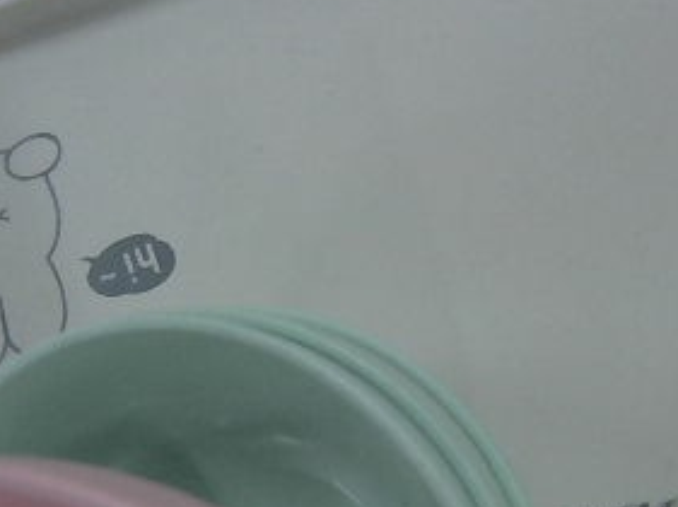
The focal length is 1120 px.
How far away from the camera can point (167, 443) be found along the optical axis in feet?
0.90

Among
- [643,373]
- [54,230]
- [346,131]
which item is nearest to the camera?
[643,373]

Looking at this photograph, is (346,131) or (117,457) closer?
(117,457)

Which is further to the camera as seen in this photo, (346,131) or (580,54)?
(346,131)

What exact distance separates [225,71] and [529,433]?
4.97 inches

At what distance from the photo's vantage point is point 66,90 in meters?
0.32

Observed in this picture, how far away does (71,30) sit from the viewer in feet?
1.06

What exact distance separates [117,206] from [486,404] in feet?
0.39

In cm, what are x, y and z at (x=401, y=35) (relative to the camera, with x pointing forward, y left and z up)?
(29.0, -1.6, 5.6)

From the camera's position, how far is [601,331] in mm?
270

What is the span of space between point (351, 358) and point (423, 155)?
0.181 feet

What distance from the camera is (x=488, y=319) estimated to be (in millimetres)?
280

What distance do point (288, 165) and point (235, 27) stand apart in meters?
0.04

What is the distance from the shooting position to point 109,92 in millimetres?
319

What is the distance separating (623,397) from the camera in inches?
10.56

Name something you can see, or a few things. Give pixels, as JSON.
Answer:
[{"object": "green bowls", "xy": [334, 438]}]

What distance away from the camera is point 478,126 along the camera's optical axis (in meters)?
0.28

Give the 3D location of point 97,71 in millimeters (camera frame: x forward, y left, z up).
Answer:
(320, 68, 51)
